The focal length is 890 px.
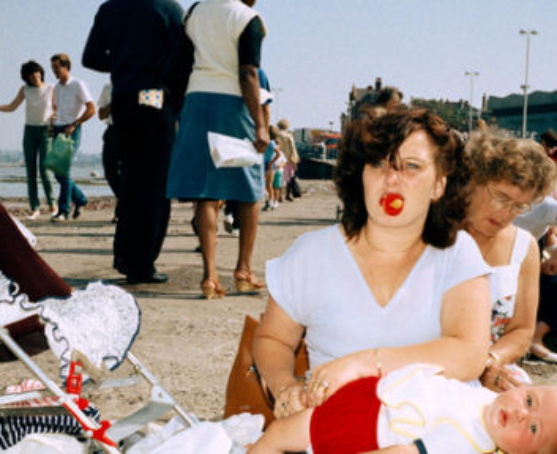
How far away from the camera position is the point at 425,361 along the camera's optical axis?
7.48ft

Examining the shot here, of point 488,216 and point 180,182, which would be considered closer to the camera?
point 488,216

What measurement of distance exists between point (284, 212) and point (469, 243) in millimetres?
13230

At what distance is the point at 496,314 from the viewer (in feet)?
11.1

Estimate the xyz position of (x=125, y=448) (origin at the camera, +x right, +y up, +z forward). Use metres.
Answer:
(-0.46, -0.66, 2.59)

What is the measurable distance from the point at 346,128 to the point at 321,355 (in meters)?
0.65

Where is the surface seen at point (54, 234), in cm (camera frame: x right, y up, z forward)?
(-230, -8, 909)

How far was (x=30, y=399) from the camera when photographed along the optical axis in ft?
8.08

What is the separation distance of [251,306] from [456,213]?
3062mm

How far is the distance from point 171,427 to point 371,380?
800mm

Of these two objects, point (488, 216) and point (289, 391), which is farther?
point (488, 216)

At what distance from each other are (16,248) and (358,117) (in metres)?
1.10

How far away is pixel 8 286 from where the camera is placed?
8.12 ft

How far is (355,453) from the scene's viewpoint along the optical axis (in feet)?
6.77

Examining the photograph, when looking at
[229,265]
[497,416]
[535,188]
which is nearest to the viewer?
[497,416]

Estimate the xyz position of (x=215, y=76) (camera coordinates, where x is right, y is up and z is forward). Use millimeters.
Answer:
(-394, 920, 5630)

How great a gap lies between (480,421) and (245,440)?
71 centimetres

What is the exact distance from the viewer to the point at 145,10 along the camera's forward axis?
18.4 feet

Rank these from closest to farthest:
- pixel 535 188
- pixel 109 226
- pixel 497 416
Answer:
1. pixel 497 416
2. pixel 535 188
3. pixel 109 226

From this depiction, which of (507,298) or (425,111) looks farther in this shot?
(507,298)

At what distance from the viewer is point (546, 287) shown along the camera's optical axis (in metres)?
5.54

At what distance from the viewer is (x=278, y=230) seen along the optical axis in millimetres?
11203

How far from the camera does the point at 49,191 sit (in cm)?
1140
